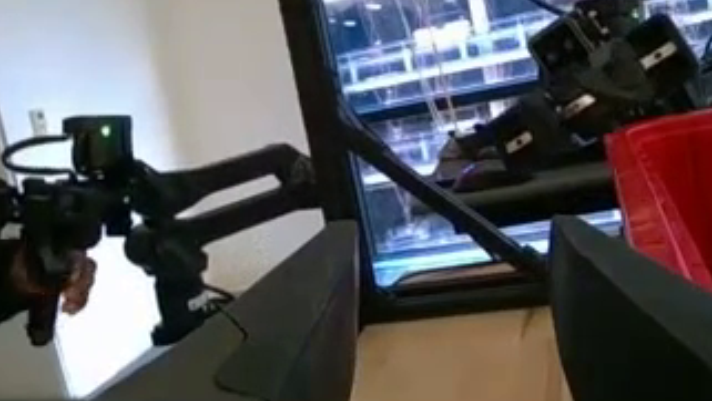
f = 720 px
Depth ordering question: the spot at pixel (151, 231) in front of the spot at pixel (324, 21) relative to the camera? nope
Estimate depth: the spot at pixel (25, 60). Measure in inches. about 97.6 inches
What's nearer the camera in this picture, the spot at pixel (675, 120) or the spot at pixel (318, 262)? the spot at pixel (318, 262)
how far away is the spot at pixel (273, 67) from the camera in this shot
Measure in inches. about 119.1 inches
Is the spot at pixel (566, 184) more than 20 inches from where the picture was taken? yep
